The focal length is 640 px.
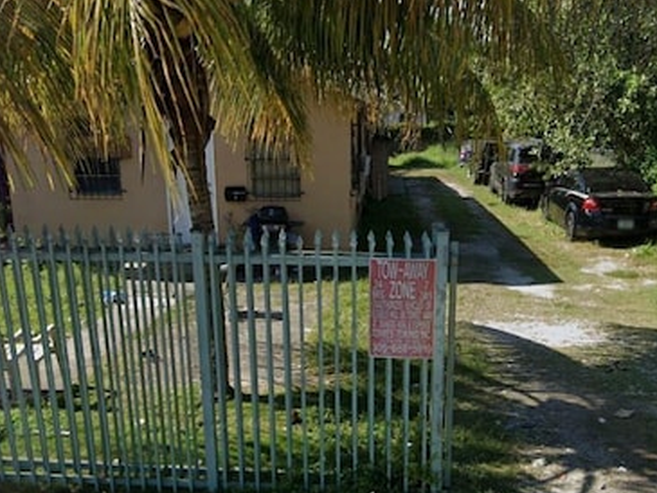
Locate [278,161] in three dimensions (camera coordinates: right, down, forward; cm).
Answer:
(-84, -143, 1064)

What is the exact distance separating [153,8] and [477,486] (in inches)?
133

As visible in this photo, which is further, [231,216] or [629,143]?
[629,143]

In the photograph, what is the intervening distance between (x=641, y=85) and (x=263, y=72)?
989cm

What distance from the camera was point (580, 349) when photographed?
264 inches

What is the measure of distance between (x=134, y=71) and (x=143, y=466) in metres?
2.58

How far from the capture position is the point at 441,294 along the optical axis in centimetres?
359

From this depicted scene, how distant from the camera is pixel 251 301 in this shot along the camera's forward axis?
3731mm

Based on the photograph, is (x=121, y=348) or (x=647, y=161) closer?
(x=121, y=348)

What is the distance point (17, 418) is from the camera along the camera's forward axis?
4.91 meters

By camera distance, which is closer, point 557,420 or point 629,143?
point 557,420

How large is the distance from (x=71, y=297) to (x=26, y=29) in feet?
5.15

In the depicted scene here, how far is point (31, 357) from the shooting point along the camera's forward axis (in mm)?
3917

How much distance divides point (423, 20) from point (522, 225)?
11819mm

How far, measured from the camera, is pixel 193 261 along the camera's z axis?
12.2ft

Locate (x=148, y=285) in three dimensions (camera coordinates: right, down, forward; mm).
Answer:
(-1082, 233, 3825)

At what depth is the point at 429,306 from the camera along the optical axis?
363 centimetres

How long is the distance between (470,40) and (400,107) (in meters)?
1.45

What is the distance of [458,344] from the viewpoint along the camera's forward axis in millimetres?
6824

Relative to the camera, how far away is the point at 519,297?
8.73m

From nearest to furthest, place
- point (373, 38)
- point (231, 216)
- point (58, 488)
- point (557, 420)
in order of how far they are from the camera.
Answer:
point (373, 38)
point (58, 488)
point (557, 420)
point (231, 216)

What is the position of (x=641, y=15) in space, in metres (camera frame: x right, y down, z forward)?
(5.16, -3.81, 10.45)

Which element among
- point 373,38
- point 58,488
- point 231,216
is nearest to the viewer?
point 373,38
